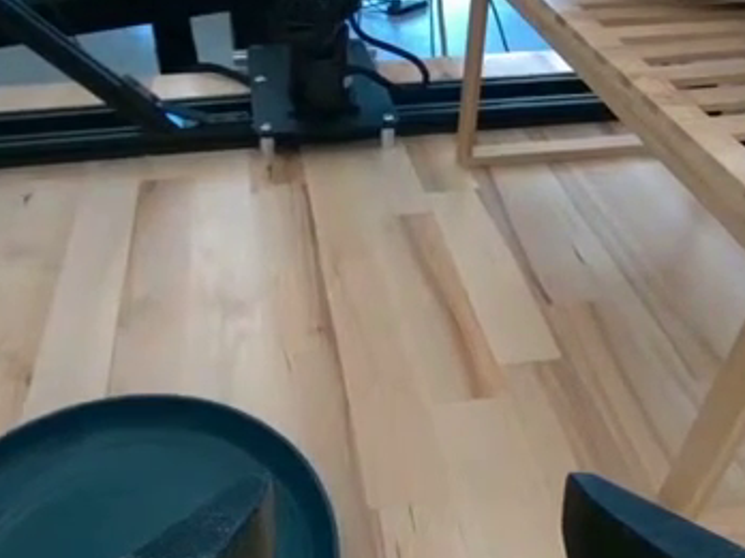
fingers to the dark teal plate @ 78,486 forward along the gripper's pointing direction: 209 millimeters.
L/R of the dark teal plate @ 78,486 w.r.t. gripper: Left.
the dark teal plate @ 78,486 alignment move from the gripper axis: Left 151 millimeters, down 114 millimeters.
